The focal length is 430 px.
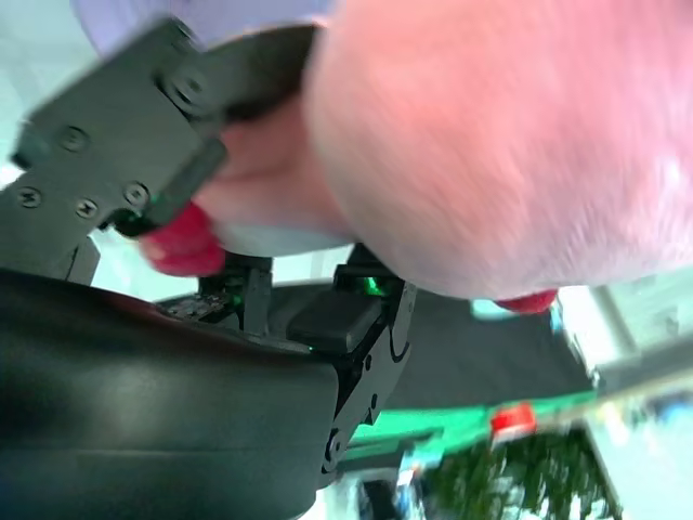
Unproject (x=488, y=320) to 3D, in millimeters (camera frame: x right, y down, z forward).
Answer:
(286, 117, 876)

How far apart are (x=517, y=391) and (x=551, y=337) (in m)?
0.159

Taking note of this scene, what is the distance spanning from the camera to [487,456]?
4407mm

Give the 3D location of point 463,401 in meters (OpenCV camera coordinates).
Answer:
(0.215, 0.259, 0.800)

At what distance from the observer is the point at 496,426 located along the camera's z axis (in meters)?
0.934

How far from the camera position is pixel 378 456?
48.54 inches

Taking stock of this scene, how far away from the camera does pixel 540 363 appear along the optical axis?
889 mm

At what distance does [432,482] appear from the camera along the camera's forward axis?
4.315m

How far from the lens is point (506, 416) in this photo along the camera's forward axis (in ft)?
2.983

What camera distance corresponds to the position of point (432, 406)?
77.4 centimetres

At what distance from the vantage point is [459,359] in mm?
823

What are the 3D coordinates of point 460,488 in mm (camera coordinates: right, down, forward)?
(1129, 2283, 4301)

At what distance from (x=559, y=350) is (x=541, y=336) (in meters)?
0.051

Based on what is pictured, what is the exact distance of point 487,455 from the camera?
4411 mm
